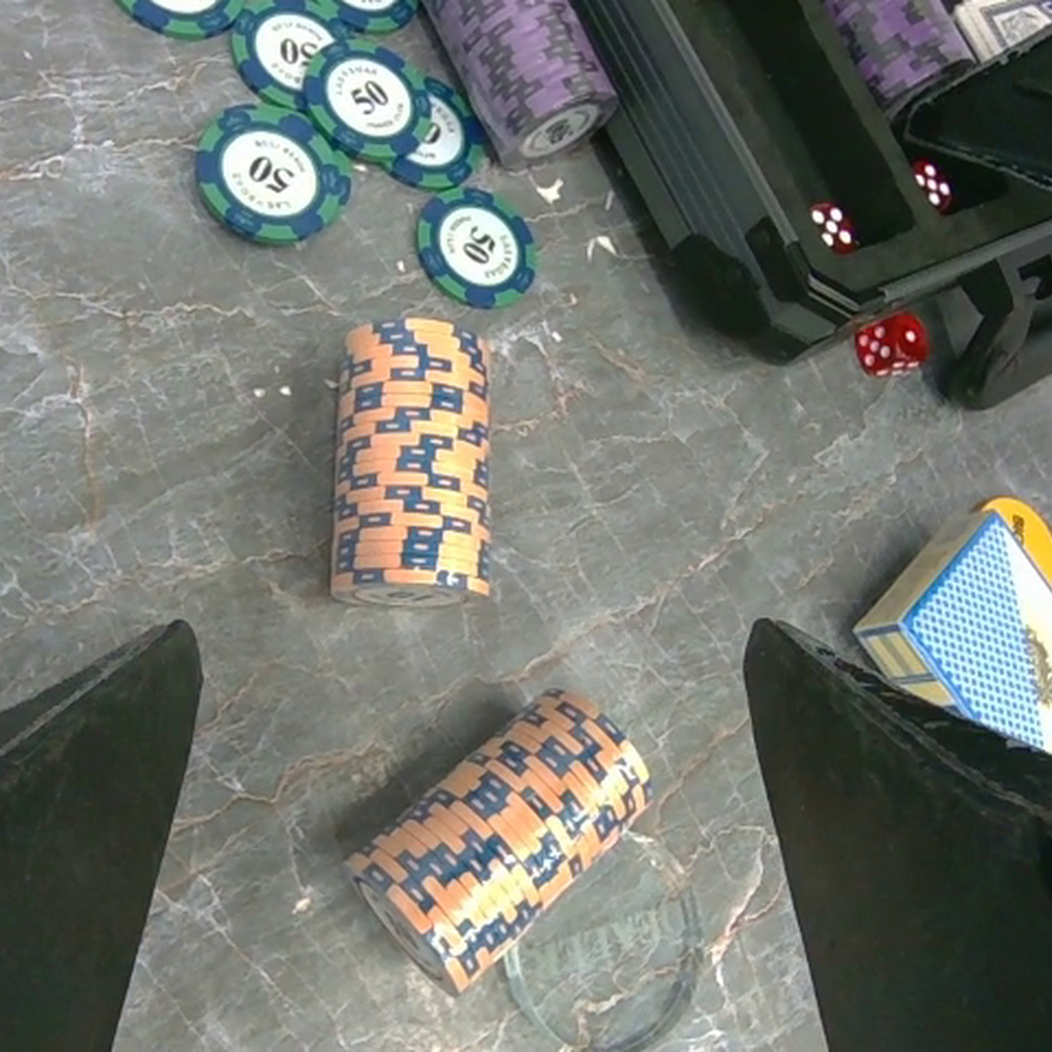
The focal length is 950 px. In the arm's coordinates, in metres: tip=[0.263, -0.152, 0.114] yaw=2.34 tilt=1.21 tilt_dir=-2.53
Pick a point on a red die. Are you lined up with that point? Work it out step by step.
Red die: at (904, 345)
Where the gripper would land if lowered straight down: (316, 714)
Error right in the picture ≈ 0.206 m
Error up in the picture ≈ 0.138 m
Picture right, in the arm's axes = (cos(yaw), sin(yaw)) = (cos(2.34), sin(2.34)) = (-0.696, 0.718)
Picture up, in the arm's axes = (-sin(yaw), cos(yaw)) = (-0.718, -0.696)
Move = error right × picture right + error up × picture up = 0.206 × (-0.696, 0.718) + 0.138 × (-0.718, -0.696) = (-0.242, 0.052) m
Target = tip + move = (0.263, -0.152) + (-0.242, 0.052) = (0.021, -0.100) m
Length of the move = √((-0.242)² + 0.052²) = 0.248 m
Lined up (within 0.02 m)? 0.248 ≥ 0.02, so no
